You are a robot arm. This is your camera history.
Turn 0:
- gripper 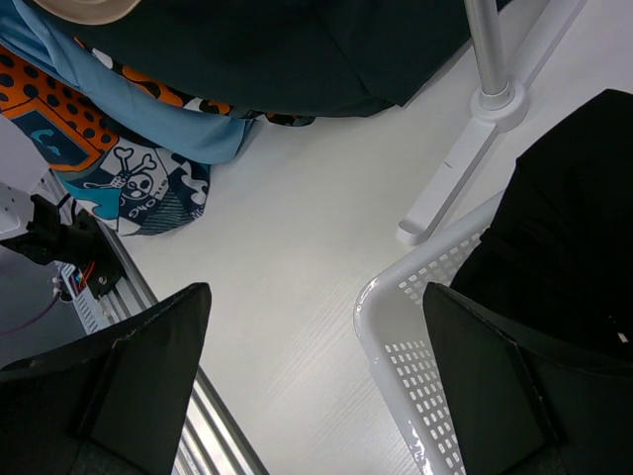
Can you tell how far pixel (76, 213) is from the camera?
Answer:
73.4 cm.
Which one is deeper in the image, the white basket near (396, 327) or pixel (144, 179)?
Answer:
Pixel (144, 179).
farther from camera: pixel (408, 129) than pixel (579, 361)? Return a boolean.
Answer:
True
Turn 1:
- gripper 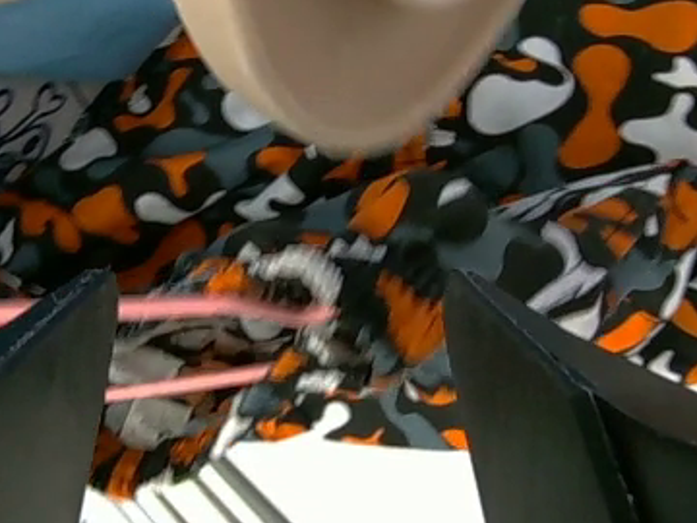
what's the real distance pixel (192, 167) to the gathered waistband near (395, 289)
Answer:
20.0 cm.
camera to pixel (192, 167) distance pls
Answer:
35.9 cm.
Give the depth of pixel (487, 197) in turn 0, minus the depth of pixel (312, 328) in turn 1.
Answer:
22.7 cm.
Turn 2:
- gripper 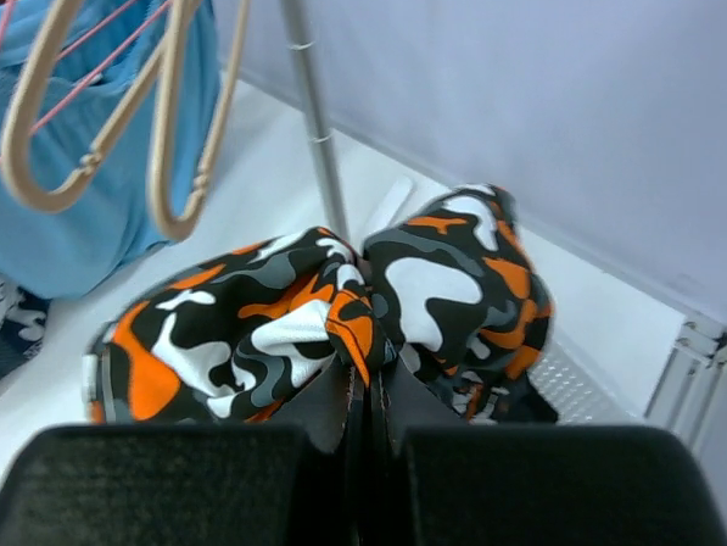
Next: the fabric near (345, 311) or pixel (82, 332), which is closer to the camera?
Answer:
The fabric near (345, 311).
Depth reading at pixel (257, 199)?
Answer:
75.5 cm.
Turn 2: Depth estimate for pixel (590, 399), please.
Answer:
50.1 cm.
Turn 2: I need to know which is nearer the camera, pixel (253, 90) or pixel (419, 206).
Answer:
Pixel (419, 206).
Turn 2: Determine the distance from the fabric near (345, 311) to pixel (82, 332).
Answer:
64.2 cm.
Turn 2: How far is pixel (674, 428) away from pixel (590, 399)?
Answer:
17.7 cm.
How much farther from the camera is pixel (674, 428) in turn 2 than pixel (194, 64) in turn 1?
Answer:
18.3 cm.
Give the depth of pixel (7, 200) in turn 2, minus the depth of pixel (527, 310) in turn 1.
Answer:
36.8 cm.
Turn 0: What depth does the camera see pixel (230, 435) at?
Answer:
46.4 cm.
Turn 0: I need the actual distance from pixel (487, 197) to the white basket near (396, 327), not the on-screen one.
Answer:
17.9 cm.
